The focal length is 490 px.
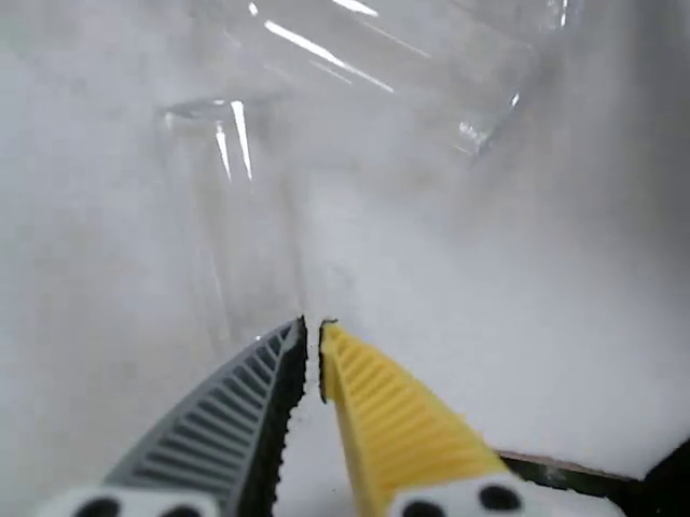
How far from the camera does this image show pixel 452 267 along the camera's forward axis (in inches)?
7.20

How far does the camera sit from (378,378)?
0.110 meters

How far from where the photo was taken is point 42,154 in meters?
0.190

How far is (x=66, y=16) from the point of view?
18.0 centimetres

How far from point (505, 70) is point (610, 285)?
8.6 cm

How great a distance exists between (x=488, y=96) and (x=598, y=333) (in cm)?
9.7

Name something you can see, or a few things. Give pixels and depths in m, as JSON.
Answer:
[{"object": "counter", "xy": [485, 324], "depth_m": 0.187}]

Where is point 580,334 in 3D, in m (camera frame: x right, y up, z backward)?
(0.088, -0.027, -0.184)

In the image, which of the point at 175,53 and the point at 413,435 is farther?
the point at 175,53

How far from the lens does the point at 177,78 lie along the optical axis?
180 mm

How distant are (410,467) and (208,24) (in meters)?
0.164

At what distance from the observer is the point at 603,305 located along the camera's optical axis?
0.180 meters

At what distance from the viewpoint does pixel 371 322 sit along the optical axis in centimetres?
19.0

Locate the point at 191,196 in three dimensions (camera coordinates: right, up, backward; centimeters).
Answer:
(-5.9, 2.5, -18.4)

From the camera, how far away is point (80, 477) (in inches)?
8.42

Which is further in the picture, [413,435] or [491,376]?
[491,376]
